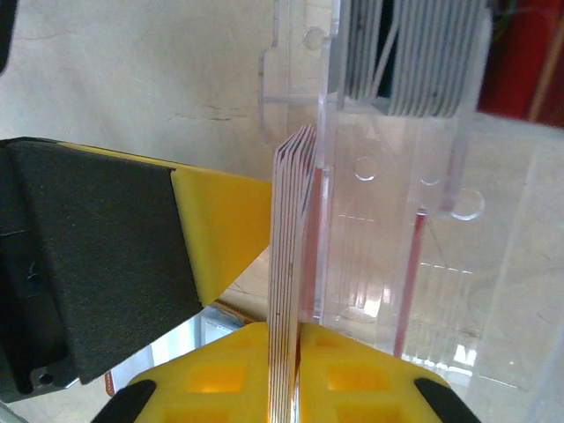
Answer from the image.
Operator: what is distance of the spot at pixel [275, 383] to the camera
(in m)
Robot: That's 0.081 metres.
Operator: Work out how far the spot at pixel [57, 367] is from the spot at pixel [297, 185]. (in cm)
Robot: The distance is about 7.6 centimetres.
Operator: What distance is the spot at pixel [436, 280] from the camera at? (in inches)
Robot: About 5.0 inches from the camera.
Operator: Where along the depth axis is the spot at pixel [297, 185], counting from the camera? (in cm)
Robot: Looks like 7.2 centimetres.
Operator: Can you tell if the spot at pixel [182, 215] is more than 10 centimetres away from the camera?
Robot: no
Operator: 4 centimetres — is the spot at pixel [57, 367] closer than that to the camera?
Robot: no
